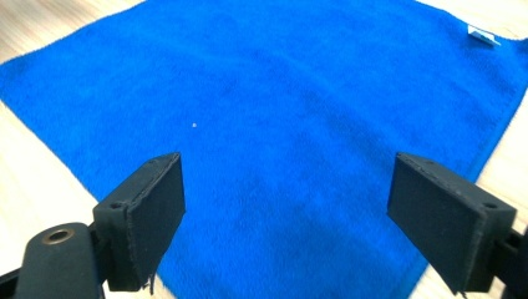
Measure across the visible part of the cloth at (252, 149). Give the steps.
Physical size ≈ 27.1 cm
Endpoints: (52, 149), (492, 149)
Size in the image = 492 - 52 = 440 px
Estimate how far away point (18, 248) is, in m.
0.139
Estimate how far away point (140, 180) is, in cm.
7.6
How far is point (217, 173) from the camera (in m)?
0.157
